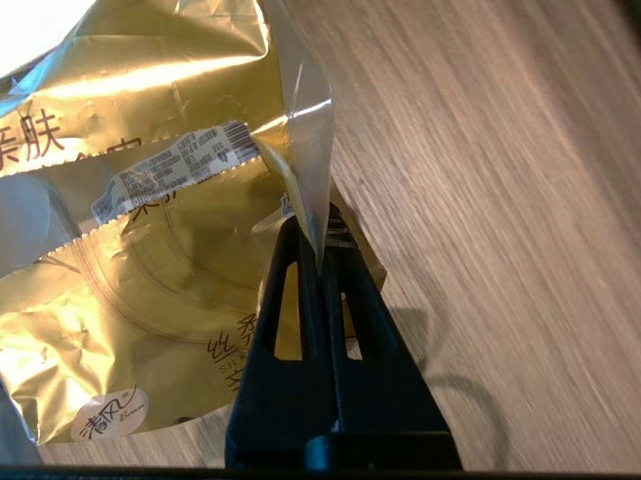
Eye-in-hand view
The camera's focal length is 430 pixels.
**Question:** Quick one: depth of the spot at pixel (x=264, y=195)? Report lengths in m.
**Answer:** 0.131

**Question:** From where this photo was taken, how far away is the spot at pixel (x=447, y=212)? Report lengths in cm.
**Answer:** 22.0

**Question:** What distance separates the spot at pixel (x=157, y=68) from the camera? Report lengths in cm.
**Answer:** 11.5

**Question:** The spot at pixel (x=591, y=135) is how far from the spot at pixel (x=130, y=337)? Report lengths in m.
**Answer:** 0.227

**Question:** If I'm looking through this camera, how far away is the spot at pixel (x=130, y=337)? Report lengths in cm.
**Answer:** 12.9

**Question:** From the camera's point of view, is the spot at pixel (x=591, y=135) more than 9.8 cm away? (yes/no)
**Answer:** Yes.

